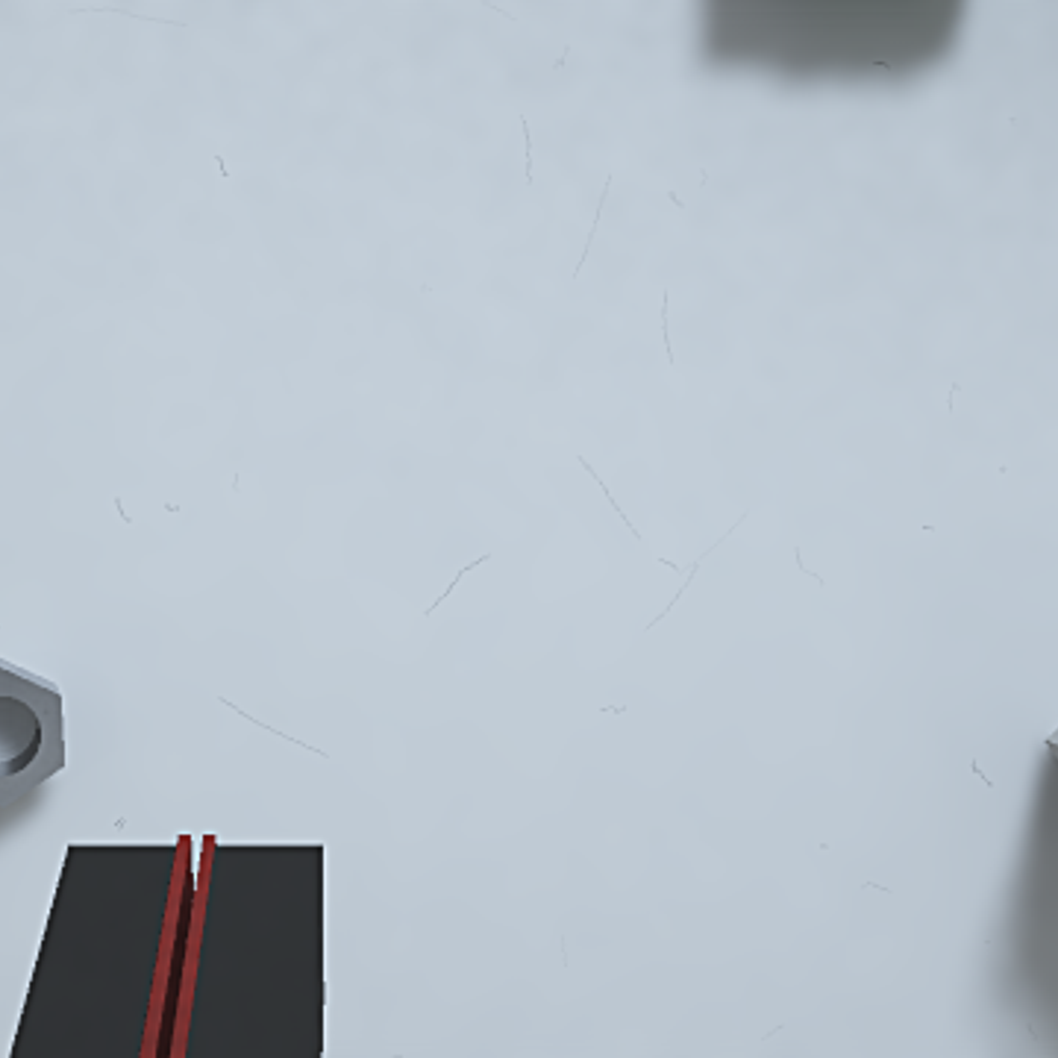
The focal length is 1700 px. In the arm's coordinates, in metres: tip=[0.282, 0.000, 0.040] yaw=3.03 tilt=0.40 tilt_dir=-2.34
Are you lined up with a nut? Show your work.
Nut: at (19, 768)
Spot straight below the gripper: (52, 627)
Error right in the image ≈ -0.005 m
Error up in the image ≈ -0.018 m
Image right, in the arm's axes = (cos(yaw), sin(yaw)) = (cos(3.03), sin(3.03)) = (-0.994, 0.111)
Image up, in the arm's axes = (-sin(yaw), cos(yaw)) = (-0.111, -0.994)
Move = error right × image right + error up × image up = -0.005 × (-0.994, 0.111) + (-0.018) × (-0.111, -0.994) = (0.007, 0.017) m
Target = tip + move = (0.282, 0.000) + (0.007, 0.017) = (0.289, 0.017) m
Distance to move = √(0.007² + 0.017²) = 0.018 m
Lined up (within 0.02 m)? 0.018 < 0.02, so yes
